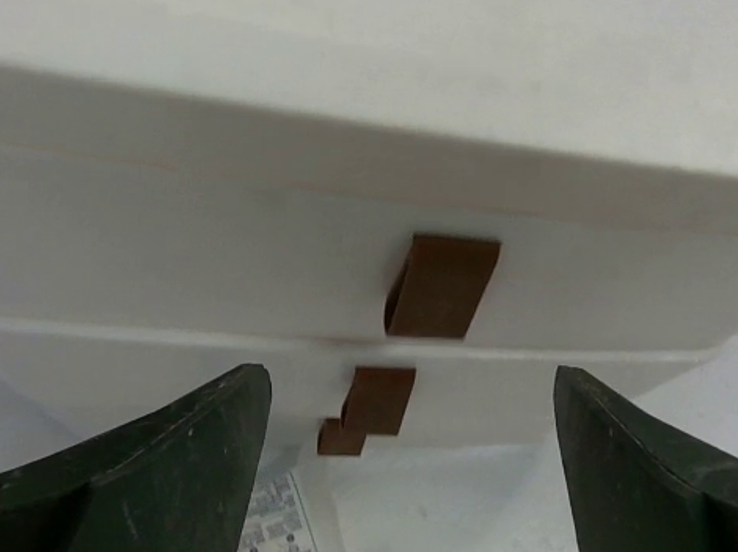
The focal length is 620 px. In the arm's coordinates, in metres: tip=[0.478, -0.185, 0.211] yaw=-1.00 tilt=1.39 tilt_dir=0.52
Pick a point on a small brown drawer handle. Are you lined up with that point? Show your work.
Small brown drawer handle: pixel (437, 290)
Where the gripper would land if it went straight down: (329, 509)
Error right in the image ≈ 0.004 m
Error up in the image ≈ 0.019 m
Image right, in the arm's axes = (cos(yaw), sin(yaw)) = (cos(-1.00), sin(-1.00)) = (0.540, -0.841)
Image up, in the arm's axes = (-sin(yaw), cos(yaw)) = (0.841, 0.540)
Move = error right × image right + error up × image up = 0.004 × (0.540, -0.841) + 0.019 × (0.841, 0.540) = (0.018, 0.007) m
Goal = tip + move = (0.478, -0.185) + (0.018, 0.007) = (0.496, -0.178) m
Distance to move = √(0.018² + 0.007²) = 0.019 m
Lined up (within 0.02 m)? 0.019 < 0.02, so yes
